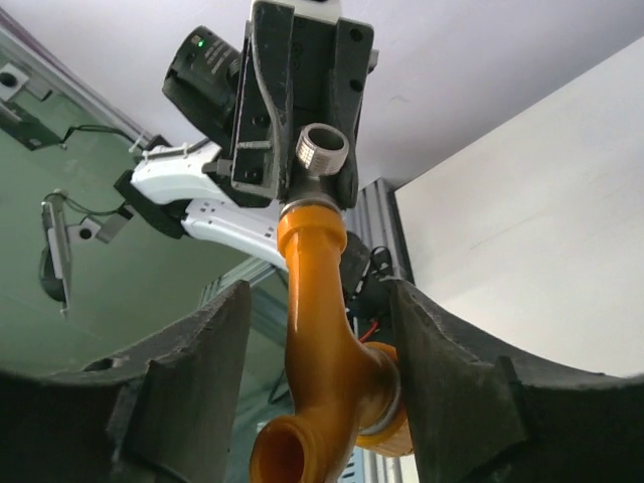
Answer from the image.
In reach or out of reach: with a 3 centimetres straight-line reach from the fingertips, is the round knob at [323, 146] within reach? Reply YES or NO. NO.
On the screen, to get to the round knob, which vertical direction does the bent spout need to take? Up.
